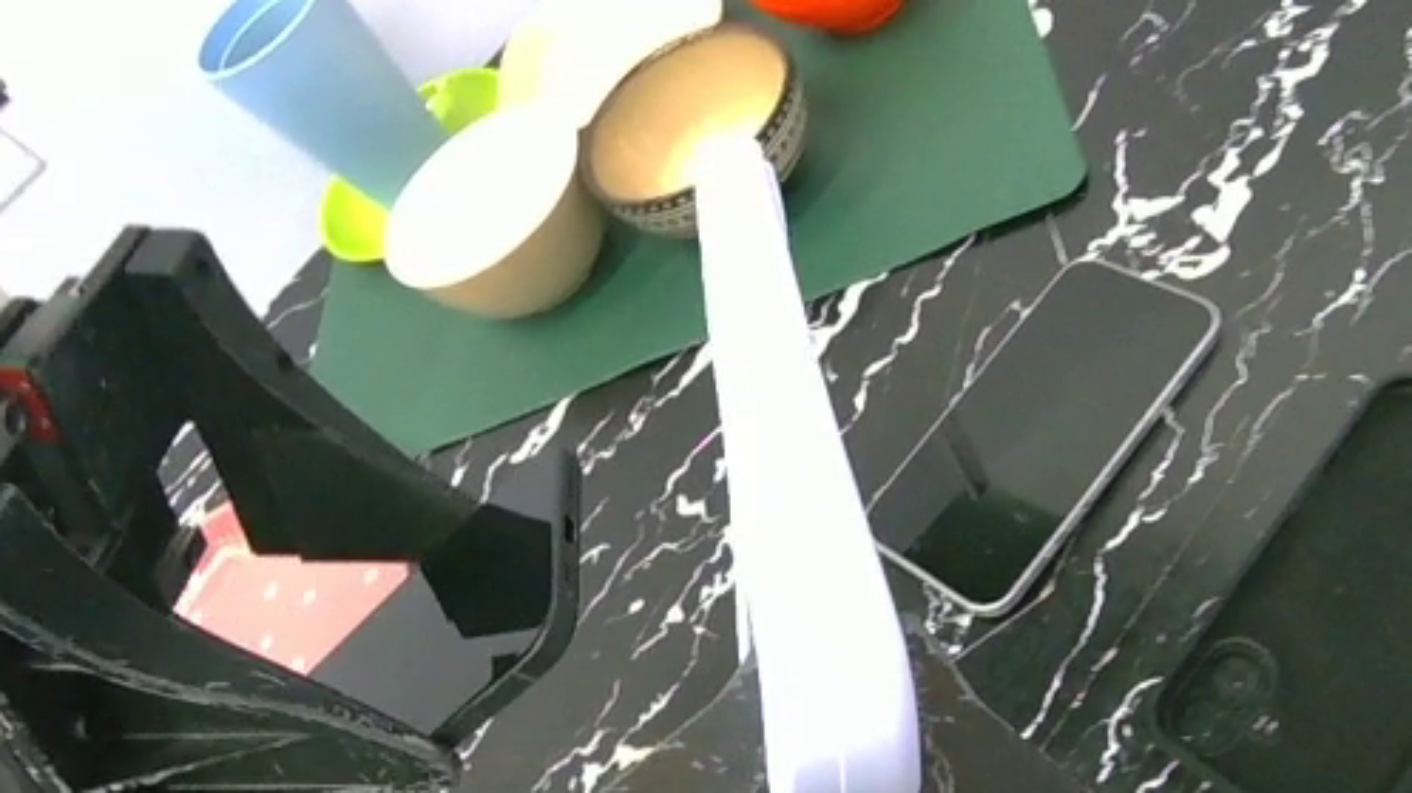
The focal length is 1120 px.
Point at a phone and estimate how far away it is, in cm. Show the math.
Pixel: (998, 484)
Endpoints: (923, 579), (1152, 285)
Span in pixels = sqrt((1152 - 923)^2 + (579 - 285)^2) = 373 px
Physical span: about 14.5 cm
Distance = focal length * physical span / span in pixels = 1120 * 14.5 / 373 = 43.5 cm
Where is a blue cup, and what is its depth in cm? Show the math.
Pixel: (291, 52)
Endpoints: (278, 136), (373, 41)
Span in pixels = sqrt((373 - 278)^2 + (136 - 41)^2) = 134 px
Physical span: about 7.4 cm
Distance = focal length * physical span / span in pixels = 1120 * 7.4 / 134 = 61.9 cm
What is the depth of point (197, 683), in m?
0.231
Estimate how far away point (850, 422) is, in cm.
46.6
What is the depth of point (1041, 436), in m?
0.415
